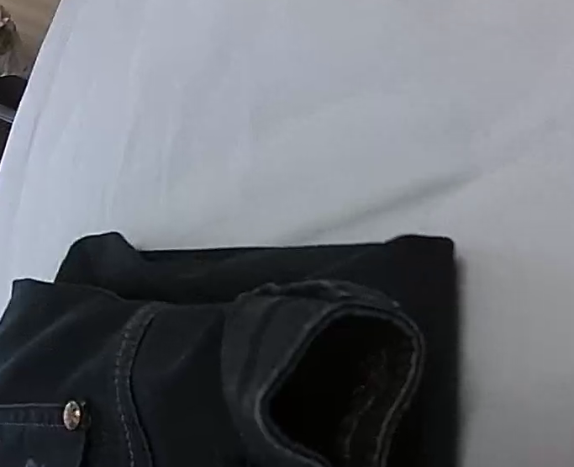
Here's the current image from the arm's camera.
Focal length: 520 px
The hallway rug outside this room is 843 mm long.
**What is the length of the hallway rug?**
The hallway rug is 843 mm long.

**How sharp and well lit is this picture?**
Slightly soft, with dim, cool lighting.

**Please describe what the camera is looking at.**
Dark folded clothing with visible stitching and a shiny button lies on a pale, smooth cloth surface. One opening of the garment faces the camera near the bottom. A small part of the background shows in the upper left corner.

**Let me check the distance from the bed sheet @ <528, 91> to the point at <182, 37>. (Unit: cm) Digits only.**
25.1

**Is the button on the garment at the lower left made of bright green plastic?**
No, the button is shiny and metallic-looking.

